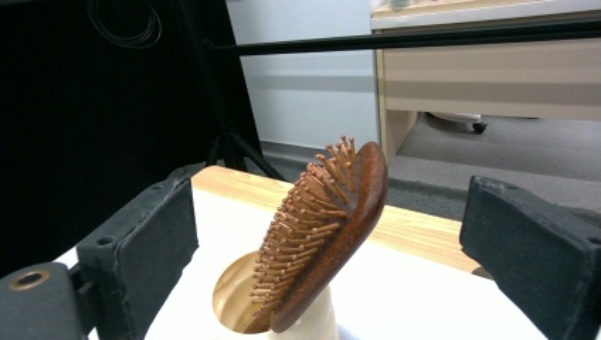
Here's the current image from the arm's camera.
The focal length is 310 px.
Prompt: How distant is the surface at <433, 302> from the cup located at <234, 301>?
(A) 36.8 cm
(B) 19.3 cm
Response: (B)

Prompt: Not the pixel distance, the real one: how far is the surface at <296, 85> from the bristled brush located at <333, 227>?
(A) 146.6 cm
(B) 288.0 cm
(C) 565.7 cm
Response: (A)

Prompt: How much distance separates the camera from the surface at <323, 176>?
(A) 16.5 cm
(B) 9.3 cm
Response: (A)

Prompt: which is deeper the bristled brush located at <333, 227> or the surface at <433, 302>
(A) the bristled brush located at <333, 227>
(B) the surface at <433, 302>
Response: (B)

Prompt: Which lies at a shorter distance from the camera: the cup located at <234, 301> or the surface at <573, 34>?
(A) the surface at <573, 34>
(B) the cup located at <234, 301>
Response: (B)

